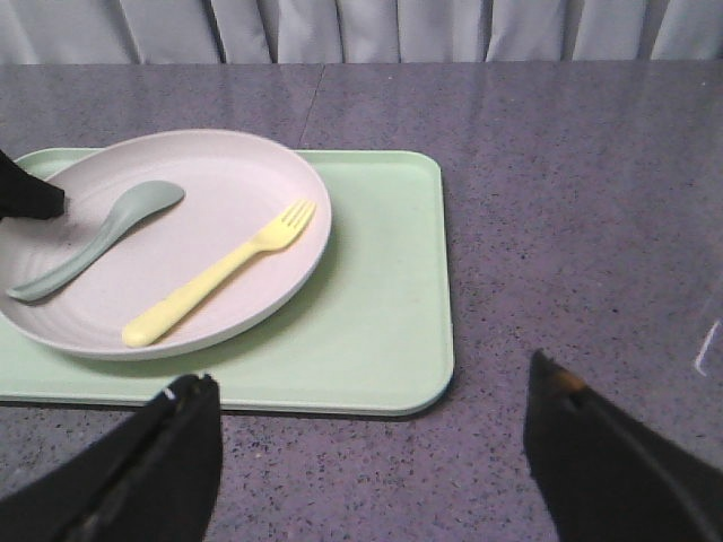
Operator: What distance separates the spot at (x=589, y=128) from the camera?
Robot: 53.6 centimeters.
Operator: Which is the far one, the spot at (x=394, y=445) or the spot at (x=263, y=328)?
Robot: The spot at (x=263, y=328).
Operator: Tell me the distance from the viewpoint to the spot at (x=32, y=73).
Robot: 69.6 centimeters.
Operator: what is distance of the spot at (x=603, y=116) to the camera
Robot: 55.3 centimeters.
